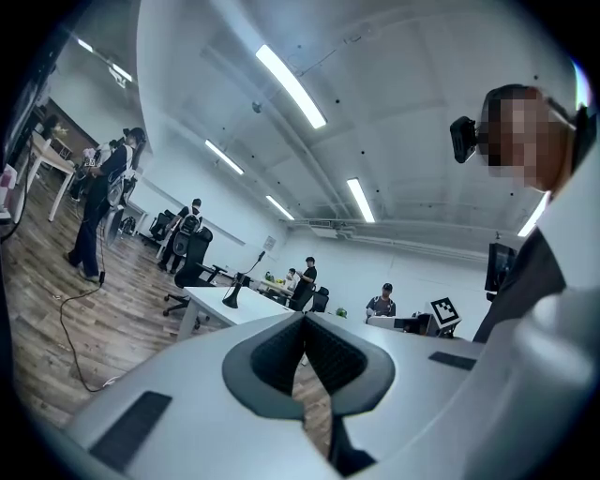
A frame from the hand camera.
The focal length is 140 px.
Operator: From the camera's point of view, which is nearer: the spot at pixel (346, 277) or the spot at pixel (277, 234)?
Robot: The spot at pixel (346, 277).
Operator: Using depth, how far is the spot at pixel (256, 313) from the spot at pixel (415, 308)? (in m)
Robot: About 3.5m.
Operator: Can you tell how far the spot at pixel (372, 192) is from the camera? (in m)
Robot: About 3.2m.
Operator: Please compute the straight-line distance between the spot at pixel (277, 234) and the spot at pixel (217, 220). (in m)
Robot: About 2.5m.
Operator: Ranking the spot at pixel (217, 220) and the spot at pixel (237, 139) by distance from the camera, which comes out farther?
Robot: The spot at pixel (217, 220).
